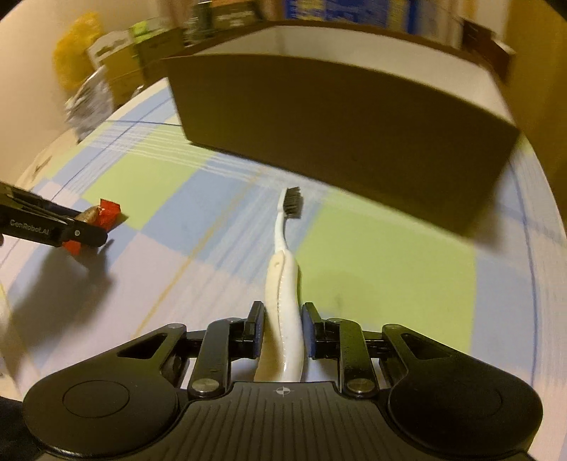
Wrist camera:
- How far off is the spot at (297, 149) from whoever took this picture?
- The camera is 9.2 inches from the spot at (297, 149).
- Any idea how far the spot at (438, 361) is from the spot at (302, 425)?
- roughly 1.7 inches
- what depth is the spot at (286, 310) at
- About 5.6 inches.
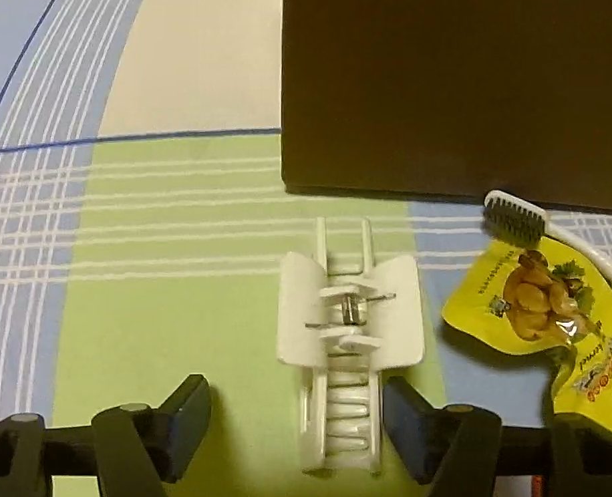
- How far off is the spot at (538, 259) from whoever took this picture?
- The camera is 7.9 inches from the spot at (538, 259).
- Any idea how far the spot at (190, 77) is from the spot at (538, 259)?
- roughly 7.8 inches
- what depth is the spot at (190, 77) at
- About 10.0 inches.
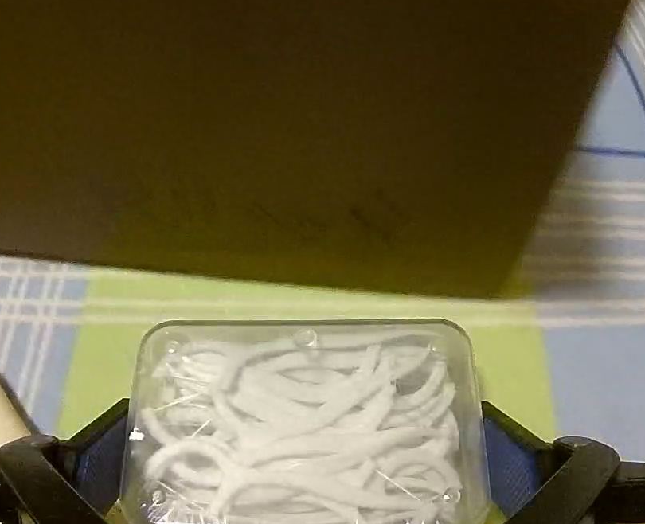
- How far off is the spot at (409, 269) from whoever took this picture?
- The camera is 6.9 inches from the spot at (409, 269).
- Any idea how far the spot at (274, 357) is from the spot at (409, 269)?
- roughly 2.5 inches
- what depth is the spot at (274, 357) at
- About 5.0 inches.
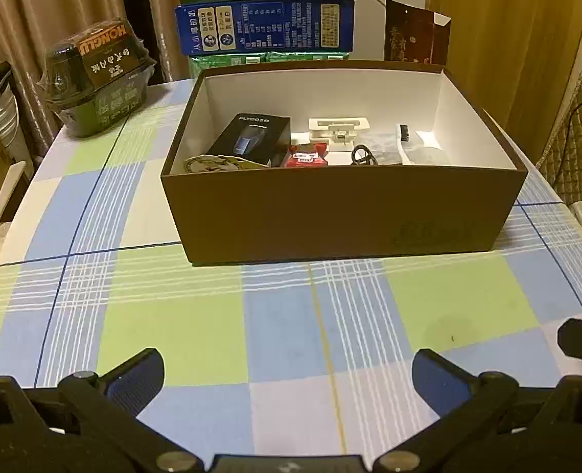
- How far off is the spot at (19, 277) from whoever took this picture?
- The camera is 15.6 inches from the spot at (19, 277).
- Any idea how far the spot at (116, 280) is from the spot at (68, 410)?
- roughly 13.7 inches
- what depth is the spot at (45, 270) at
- About 15.9 inches.
